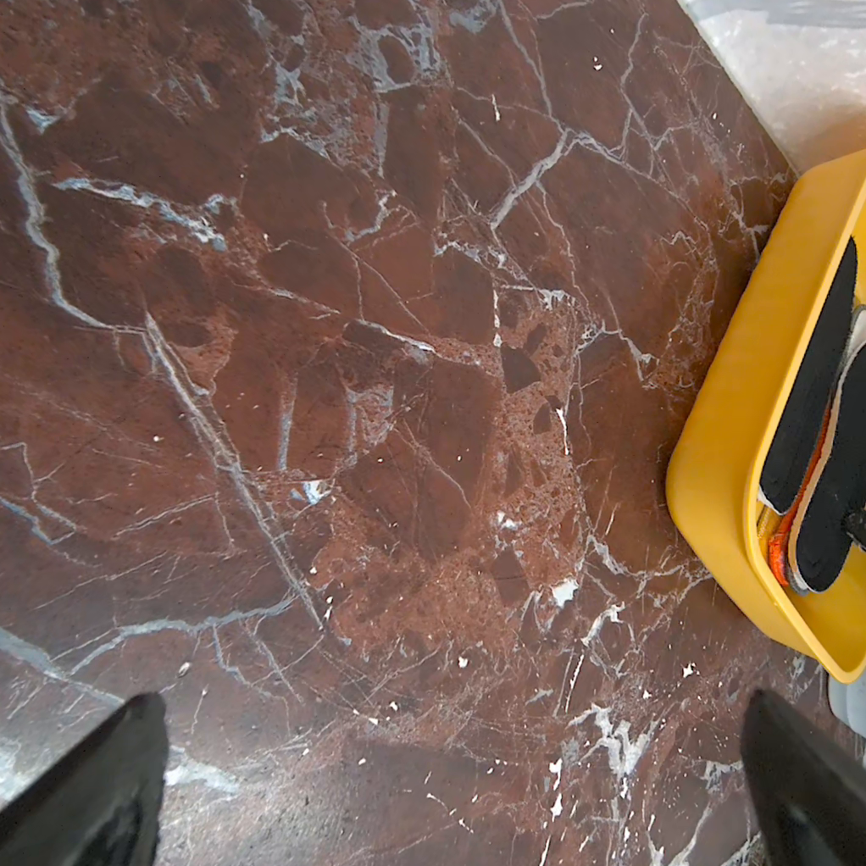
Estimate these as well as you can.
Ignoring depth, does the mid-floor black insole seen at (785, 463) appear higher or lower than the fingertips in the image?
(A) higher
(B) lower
(A) higher
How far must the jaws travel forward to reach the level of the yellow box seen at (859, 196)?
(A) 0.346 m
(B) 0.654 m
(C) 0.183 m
(A) 0.346 m
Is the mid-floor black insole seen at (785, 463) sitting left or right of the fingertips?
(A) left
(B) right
(B) right
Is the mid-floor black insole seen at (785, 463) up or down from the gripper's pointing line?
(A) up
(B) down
(B) down
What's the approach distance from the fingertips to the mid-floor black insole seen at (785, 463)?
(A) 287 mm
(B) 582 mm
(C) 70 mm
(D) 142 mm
(A) 287 mm
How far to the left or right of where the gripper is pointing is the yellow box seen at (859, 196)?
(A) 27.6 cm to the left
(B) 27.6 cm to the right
(B) 27.6 cm to the right
